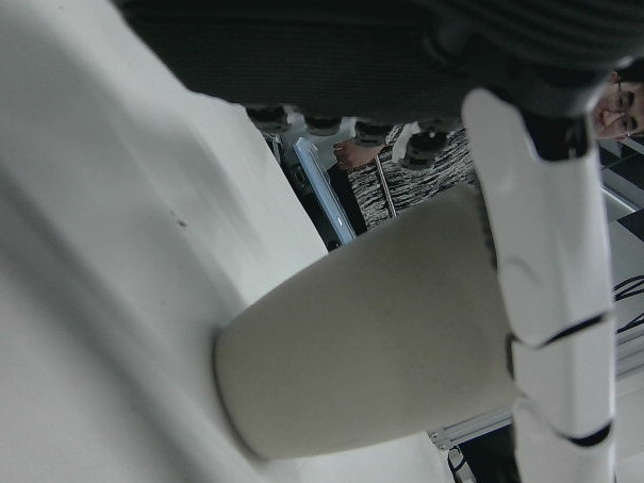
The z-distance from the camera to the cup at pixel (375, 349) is 14.8 centimetres.
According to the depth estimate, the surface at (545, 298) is 8.1 centimetres from the camera.
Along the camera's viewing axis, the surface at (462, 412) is 14.9 centimetres out.
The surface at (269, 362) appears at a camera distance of 16.2 centimetres.
